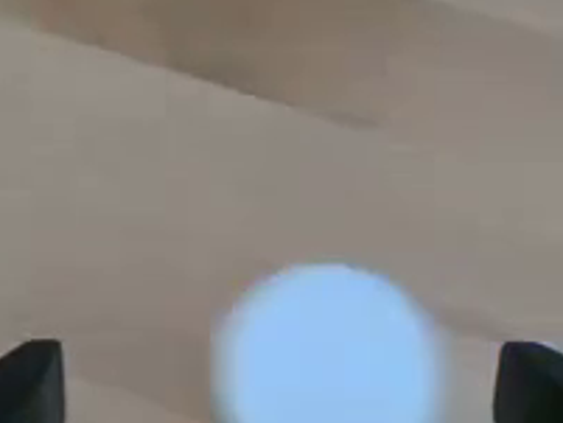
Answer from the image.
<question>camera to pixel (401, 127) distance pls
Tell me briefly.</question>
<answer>Around 26.8 cm.</answer>
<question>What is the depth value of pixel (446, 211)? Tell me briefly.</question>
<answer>Somewhere near 26.4 cm.</answer>
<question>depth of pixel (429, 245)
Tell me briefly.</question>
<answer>Close to 26.1 cm.</answer>
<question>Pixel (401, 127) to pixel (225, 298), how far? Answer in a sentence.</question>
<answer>I get 7.1 cm.</answer>
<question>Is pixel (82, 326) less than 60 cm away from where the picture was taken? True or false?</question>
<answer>true</answer>
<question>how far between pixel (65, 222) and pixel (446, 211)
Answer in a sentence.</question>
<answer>I get 10.8 cm.</answer>
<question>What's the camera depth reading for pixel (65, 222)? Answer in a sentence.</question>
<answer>It's 25.3 cm away.</answer>
